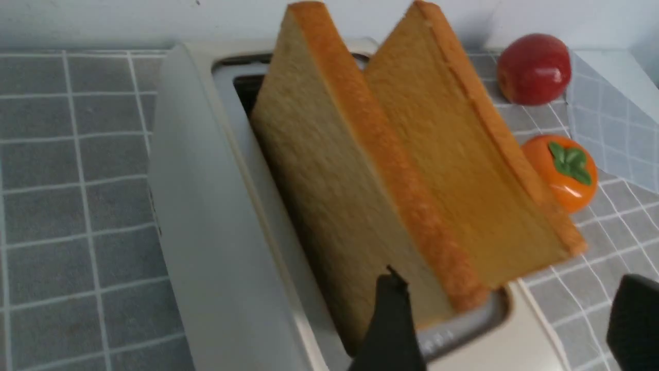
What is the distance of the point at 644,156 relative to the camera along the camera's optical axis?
24.62 inches

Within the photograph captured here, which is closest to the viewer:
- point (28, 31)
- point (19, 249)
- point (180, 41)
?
point (19, 249)

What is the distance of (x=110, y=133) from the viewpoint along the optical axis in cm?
33.7

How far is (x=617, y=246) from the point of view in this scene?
1.816ft

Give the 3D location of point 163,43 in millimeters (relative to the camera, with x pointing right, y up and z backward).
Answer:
(-151, 132, -416)

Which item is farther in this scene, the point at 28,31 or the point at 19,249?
the point at 28,31

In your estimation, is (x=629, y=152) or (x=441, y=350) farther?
(x=629, y=152)

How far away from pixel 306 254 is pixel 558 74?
1.474ft

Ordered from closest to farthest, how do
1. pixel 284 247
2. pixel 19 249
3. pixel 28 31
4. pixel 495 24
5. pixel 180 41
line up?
pixel 284 247
pixel 19 249
pixel 28 31
pixel 180 41
pixel 495 24

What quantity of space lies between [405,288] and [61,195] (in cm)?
27.6

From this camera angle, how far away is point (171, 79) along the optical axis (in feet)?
0.674

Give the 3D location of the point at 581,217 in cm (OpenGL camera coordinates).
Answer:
(29.2, -3.1, -54.9)

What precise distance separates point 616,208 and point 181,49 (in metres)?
0.578

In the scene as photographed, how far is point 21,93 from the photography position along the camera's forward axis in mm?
327

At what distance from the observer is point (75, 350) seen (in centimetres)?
26.0

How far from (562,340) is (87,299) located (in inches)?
15.95

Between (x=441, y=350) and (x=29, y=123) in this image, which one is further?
(x=29, y=123)

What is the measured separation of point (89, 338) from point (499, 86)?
494 millimetres

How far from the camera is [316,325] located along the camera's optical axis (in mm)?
155

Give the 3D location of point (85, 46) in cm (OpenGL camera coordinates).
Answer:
(-20.4, 12.0, -38.5)

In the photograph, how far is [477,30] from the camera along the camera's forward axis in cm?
55.8

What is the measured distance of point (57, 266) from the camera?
280mm

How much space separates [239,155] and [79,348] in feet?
0.554
